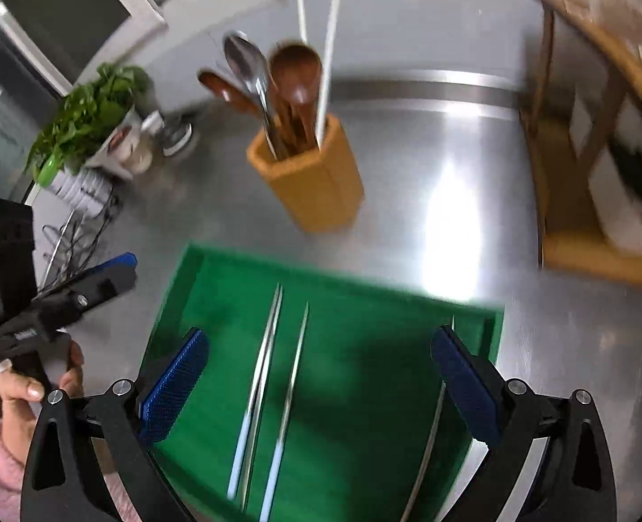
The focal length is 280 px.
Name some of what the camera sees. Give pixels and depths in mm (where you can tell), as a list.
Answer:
- wooden shelf-free steel counter [430, 148]: 289 mm
- leafy potted plant [90, 116]

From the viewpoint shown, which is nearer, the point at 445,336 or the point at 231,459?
the point at 445,336

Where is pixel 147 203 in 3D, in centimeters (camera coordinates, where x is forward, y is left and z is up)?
(45.1, 33.9, 11.1)

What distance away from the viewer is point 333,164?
0.707 ft

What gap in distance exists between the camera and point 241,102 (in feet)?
0.692

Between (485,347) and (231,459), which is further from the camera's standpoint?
(231,459)

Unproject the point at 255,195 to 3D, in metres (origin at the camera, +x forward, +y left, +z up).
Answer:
(0.347, 0.085, 0.086)

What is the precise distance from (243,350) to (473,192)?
28.4 centimetres

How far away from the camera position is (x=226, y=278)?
0.293 meters

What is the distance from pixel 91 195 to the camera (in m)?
0.499

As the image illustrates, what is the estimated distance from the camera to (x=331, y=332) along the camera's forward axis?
233 millimetres

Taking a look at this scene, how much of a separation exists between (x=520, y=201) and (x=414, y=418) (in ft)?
0.767

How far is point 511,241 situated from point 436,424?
0.584 ft

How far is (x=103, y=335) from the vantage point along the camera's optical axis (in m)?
0.360

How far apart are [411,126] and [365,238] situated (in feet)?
0.563

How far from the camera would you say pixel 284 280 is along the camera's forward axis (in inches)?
10.48

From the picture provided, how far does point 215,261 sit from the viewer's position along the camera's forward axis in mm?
307

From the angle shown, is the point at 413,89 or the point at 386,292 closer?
the point at 386,292
